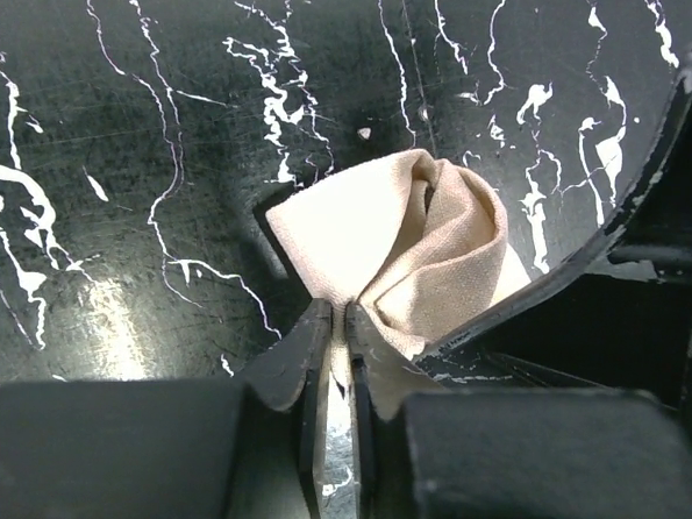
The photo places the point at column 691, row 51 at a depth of 2.6 inches.
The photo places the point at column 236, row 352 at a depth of 7.0 inches.
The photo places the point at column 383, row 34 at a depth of 7.1 inches.
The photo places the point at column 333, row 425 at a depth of 7.5 inches.
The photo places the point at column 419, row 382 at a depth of 3.3 inches.
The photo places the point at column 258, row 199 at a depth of 6.9 inches.
